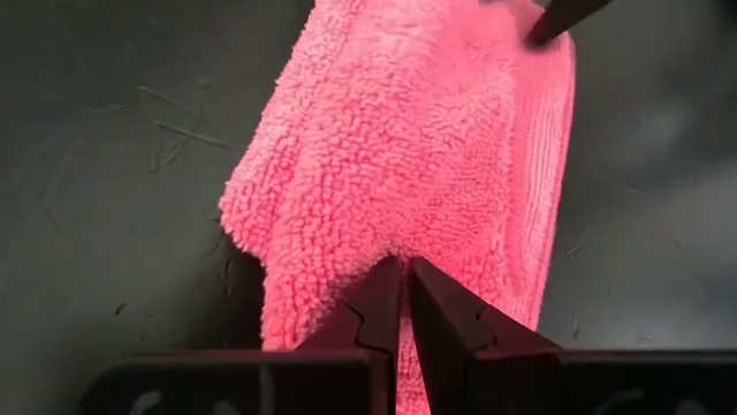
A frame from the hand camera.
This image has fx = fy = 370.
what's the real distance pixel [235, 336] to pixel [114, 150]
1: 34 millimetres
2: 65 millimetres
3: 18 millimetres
2: 65 millimetres
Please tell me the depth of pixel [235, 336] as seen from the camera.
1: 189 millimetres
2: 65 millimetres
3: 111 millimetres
3: 111 millimetres
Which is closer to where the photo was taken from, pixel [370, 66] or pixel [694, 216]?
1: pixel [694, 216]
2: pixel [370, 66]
2: pixel [370, 66]
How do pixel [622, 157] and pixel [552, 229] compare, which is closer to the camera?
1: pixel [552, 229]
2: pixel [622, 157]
1: pixel [552, 229]
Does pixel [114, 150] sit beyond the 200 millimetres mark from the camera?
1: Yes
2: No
2: No
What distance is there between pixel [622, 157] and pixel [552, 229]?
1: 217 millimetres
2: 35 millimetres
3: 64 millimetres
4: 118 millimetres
3: 64 millimetres
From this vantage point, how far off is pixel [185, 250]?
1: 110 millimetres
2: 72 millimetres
1: 110 millimetres
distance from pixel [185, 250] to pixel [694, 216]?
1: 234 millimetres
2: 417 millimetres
1: 234 millimetres
